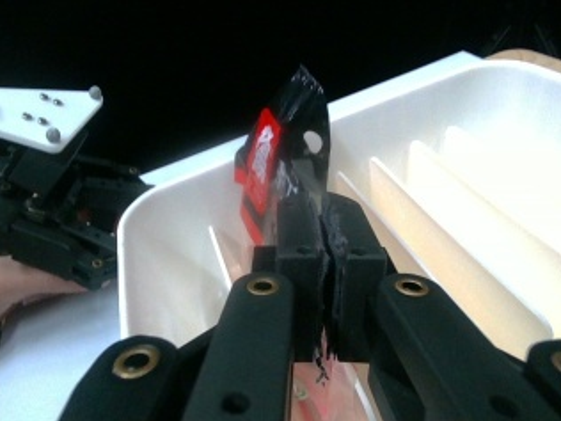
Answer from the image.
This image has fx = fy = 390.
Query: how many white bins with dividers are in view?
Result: There is one white bin with dividers.
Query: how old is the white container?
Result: Can't tell from the photo.
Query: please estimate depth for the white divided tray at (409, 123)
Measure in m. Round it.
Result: The range from the camera to the white divided tray at (409, 123) is 0.22 meters.
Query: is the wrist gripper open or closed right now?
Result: It's closed, with its fingers pinched together on a packet.
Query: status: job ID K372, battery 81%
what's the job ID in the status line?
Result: K372
